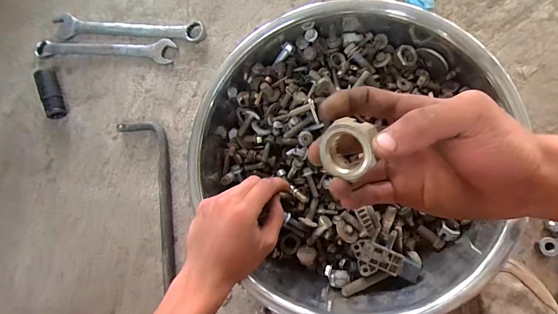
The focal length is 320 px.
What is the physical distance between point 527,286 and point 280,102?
0.361 m

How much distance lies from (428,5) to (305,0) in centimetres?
18.4

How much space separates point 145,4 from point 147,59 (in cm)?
9.7

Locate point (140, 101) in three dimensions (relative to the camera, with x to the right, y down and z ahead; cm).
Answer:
(-22.0, -8.8, 50.4)

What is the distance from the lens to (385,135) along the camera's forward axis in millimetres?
184

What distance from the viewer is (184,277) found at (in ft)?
0.991

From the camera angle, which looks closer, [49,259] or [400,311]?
[400,311]

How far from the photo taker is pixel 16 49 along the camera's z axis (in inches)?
20.39

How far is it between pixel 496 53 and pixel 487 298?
0.326 metres

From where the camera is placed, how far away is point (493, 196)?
0.649ft

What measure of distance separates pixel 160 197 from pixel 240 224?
0.231m

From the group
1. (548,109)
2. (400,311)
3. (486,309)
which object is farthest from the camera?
(548,109)

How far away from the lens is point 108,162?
0.493 meters

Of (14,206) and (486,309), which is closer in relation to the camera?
(486,309)

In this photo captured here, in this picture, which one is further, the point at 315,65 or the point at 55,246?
the point at 55,246

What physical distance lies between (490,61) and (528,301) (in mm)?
274

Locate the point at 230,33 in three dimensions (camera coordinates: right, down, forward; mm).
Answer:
(-78, -199, 511)

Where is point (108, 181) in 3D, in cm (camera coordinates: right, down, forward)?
(-26.2, 3.7, 48.6)

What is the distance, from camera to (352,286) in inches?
14.49

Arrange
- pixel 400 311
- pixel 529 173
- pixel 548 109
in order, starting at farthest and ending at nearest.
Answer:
pixel 548 109 > pixel 400 311 > pixel 529 173

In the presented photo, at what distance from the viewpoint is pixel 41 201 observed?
0.472 m

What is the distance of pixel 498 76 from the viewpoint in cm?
32.6

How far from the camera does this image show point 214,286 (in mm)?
292
